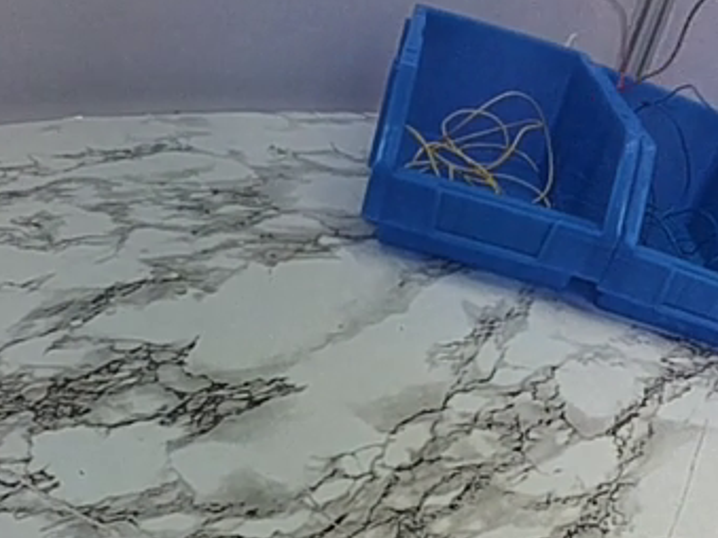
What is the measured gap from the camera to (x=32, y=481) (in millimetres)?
246

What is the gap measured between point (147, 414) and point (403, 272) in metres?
0.193

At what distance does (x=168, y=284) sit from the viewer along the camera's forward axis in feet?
1.212

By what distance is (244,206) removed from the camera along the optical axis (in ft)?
1.496

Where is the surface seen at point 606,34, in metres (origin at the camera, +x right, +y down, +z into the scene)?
(0.295, -0.283, 0.794)

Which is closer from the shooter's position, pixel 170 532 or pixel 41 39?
pixel 170 532

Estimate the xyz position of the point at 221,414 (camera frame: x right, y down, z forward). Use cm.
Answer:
(-6.0, 6.2, 30.1)

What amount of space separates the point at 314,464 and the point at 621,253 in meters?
0.232

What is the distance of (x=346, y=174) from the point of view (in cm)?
52.8

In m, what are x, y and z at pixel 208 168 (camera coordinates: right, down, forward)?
(-0.104, -0.071, 0.491)

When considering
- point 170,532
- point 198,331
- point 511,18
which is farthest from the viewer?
point 511,18

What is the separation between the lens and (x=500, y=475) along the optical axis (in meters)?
0.309

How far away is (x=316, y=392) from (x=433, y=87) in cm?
35.5

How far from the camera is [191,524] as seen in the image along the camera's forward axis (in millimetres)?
250

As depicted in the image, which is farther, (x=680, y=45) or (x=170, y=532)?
(x=680, y=45)

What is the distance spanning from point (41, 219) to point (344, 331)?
0.630 ft

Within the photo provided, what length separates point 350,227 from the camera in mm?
464

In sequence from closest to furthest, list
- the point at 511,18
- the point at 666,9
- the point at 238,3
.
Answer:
1. the point at 238,3
2. the point at 511,18
3. the point at 666,9

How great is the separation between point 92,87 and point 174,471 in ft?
1.262

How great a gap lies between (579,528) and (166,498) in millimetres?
178

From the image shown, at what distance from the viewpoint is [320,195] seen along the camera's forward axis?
49.2cm

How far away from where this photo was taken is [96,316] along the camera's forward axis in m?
0.336

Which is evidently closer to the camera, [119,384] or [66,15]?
[119,384]
